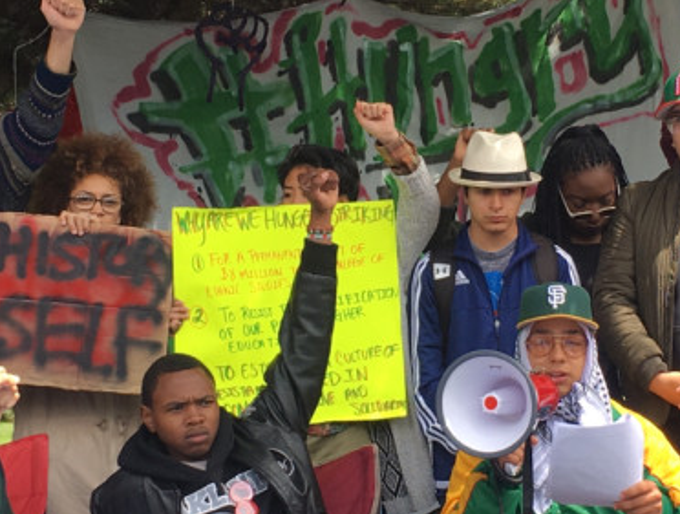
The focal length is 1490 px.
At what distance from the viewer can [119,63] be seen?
21.1ft

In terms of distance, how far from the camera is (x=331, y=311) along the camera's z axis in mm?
4315

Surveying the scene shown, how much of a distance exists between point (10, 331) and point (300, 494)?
113 centimetres

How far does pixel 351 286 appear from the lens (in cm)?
546

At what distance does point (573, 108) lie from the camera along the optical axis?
646 cm

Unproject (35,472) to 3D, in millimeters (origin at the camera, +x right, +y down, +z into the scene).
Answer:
(-901, 639, 4486)

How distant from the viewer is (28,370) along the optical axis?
14.9 feet

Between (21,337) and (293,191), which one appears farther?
(293,191)

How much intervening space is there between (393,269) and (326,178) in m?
1.20

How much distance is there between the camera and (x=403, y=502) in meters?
5.44

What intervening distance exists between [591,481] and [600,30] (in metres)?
3.51

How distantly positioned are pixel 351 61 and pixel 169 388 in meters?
2.84

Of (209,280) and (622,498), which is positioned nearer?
(622,498)

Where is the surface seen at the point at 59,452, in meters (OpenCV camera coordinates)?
(-0.86, 0.60, 4.65)

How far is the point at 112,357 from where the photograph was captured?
14.9 feet

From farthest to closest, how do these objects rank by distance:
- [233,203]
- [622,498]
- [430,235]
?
[233,203] → [430,235] → [622,498]

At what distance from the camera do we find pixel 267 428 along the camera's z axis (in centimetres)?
409

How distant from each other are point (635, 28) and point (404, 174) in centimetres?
187

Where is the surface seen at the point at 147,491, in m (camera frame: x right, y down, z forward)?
(-0.50, 0.61, 3.93)

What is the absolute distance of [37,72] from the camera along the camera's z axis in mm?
4611

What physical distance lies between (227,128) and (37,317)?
6.97 feet

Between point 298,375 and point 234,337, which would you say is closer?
point 298,375

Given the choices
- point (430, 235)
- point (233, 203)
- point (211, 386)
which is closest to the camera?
point (211, 386)
